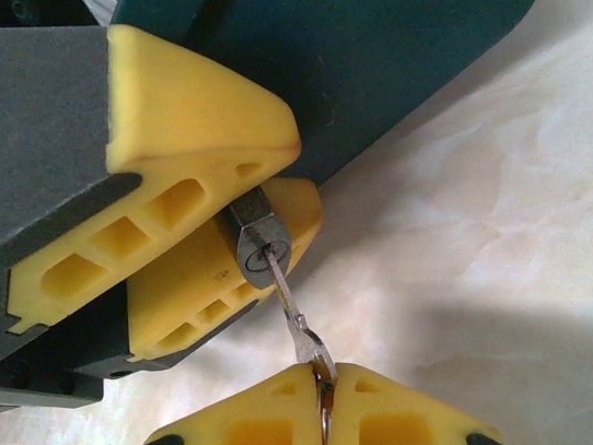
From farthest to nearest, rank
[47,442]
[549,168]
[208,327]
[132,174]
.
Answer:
[47,442], [208,327], [549,168], [132,174]

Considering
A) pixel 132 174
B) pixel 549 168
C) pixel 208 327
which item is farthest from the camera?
pixel 208 327

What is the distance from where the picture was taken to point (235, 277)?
107 mm

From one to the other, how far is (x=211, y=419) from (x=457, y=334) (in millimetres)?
59

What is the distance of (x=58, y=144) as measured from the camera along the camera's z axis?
73mm

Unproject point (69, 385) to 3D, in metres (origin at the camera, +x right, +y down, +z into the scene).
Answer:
(-0.058, 0.042, 0.111)

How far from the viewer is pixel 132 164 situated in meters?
0.070

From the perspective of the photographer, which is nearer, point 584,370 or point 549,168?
point 584,370

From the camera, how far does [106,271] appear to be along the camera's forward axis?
0.082 metres

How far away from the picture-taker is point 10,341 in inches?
3.18

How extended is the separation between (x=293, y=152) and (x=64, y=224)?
45 mm

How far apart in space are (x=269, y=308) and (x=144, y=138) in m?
0.101

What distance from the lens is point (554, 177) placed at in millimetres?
96

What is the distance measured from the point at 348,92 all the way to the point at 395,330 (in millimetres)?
64

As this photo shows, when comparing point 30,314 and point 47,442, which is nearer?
point 30,314

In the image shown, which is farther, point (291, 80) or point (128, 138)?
point (291, 80)

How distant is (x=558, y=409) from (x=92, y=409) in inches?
10.21

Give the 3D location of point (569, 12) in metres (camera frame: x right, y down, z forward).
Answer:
(0.073, -0.056, 0.111)

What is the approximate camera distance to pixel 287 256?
10.3 centimetres

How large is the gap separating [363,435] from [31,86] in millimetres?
84

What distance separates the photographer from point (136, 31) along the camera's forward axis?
8.4cm

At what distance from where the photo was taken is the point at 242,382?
15.6 cm

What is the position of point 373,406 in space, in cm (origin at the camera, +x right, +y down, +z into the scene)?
(1.3, 3.1, 7.2)
